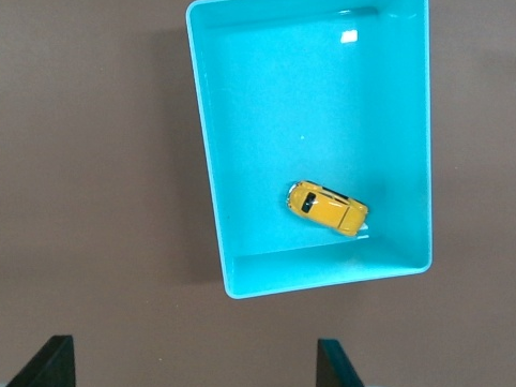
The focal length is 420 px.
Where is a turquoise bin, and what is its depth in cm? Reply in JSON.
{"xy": [313, 85], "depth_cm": 52.1}
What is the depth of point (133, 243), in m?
0.559
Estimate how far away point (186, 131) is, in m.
0.529
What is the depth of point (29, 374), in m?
0.121
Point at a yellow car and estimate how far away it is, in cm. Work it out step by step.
Location: (315, 203)
Opposite edges: (289, 192), (363, 222)
Size in pixels = sqrt((363 - 289)**2 + (222 - 192)**2) = 80 px
Physical size ~ 10.5 cm
Depth = focal length * physical size / size in pixels = 420 * 10.5 / 80 = 55.1 cm
